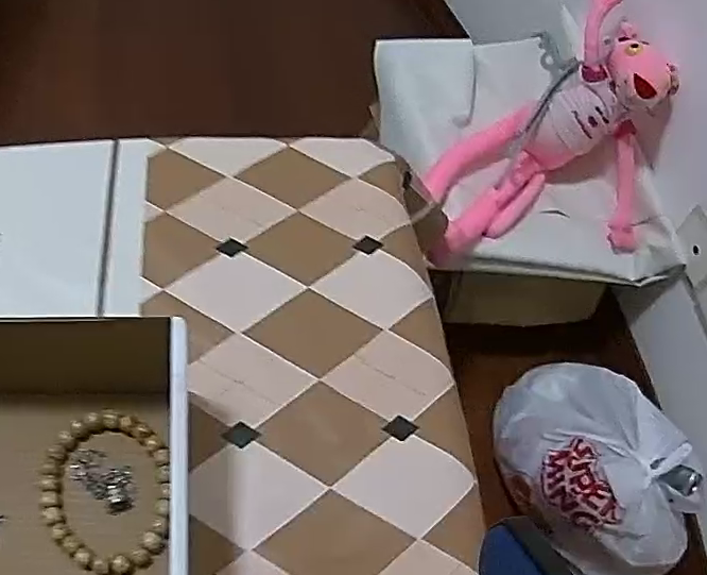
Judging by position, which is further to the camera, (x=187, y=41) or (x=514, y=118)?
(x=187, y=41)

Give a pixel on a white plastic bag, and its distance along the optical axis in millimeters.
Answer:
(592, 475), 634 millimeters

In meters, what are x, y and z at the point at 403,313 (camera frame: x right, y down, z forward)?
(0.030, 0.015, 0.386)

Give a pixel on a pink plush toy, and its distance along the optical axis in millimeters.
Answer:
(567, 135), 815 millimeters

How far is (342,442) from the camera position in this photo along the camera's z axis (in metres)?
0.332

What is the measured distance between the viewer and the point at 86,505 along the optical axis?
0.284m

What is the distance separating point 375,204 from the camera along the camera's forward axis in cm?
43.4

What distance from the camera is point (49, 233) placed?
1.232 ft

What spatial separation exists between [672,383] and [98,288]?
2.452 feet

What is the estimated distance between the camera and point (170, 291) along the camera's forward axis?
36.7cm

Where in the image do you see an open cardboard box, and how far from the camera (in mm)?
[178,463], 237 mm

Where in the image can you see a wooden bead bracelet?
(101, 495)

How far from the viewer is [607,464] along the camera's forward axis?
2.117 feet

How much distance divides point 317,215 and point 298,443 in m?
0.156

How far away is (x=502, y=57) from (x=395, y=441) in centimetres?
79.8

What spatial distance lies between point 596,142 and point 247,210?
0.586 m

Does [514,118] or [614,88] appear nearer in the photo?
[614,88]

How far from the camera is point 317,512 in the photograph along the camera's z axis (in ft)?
1.010

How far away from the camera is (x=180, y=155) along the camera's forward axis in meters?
0.432

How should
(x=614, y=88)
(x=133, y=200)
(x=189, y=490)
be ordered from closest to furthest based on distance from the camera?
(x=189, y=490) < (x=133, y=200) < (x=614, y=88)

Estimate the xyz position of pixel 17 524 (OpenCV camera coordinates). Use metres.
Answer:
(-0.158, 0.115, 0.270)
